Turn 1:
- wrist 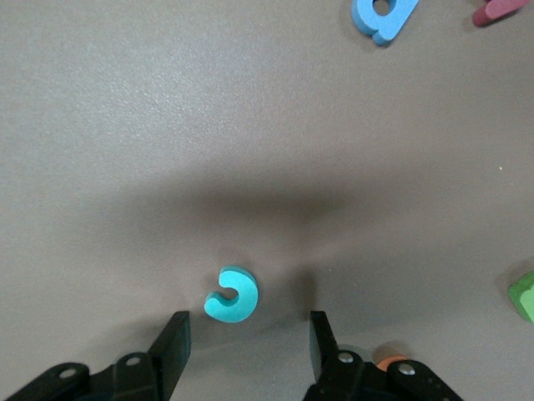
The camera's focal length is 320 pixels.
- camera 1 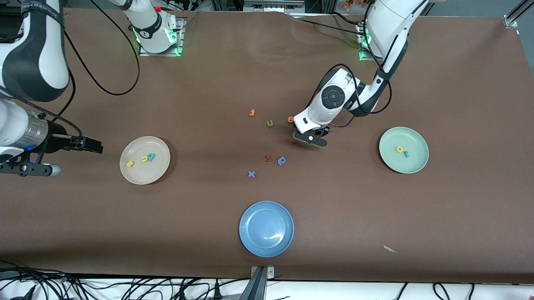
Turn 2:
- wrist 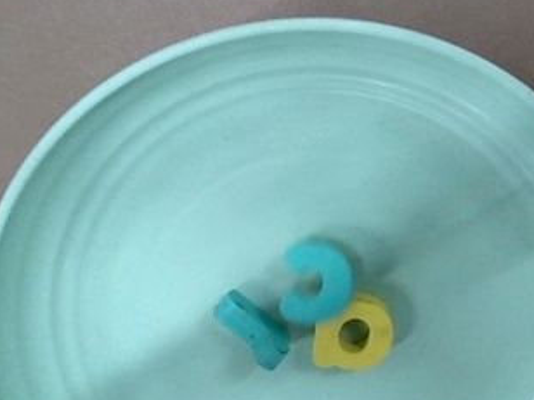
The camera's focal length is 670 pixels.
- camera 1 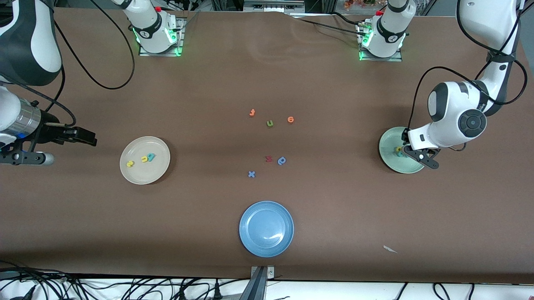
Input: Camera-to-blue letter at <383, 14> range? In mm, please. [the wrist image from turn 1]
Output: Looks like 139 millimeters.
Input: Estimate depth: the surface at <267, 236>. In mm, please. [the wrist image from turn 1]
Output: Roughly 150 millimeters.
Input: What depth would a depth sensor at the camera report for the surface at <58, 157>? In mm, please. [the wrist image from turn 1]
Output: The camera is 134 millimeters from the surface at <58, 157>.
